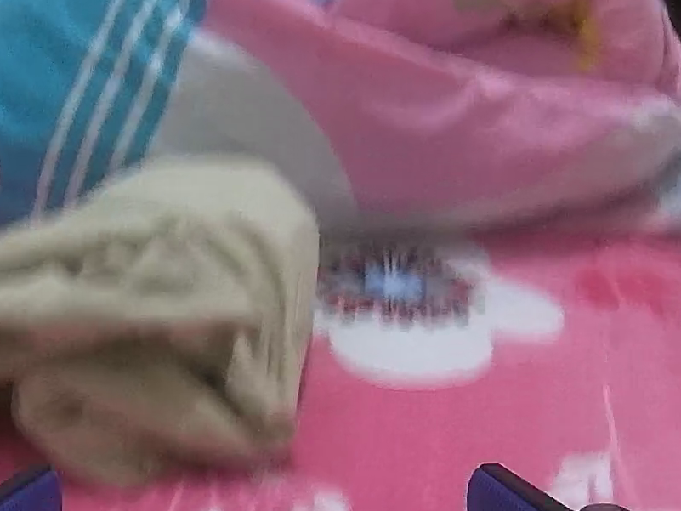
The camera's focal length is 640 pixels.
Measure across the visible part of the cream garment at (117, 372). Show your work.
Actual span ~ 13.2 cm
Endpoints: (52, 216), (159, 473)
Apparent span = sqrt((159 - 52)**2 + (473 - 216)**2) = 278 px
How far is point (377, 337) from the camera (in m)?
0.41
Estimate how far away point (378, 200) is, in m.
0.50
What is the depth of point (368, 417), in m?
0.33
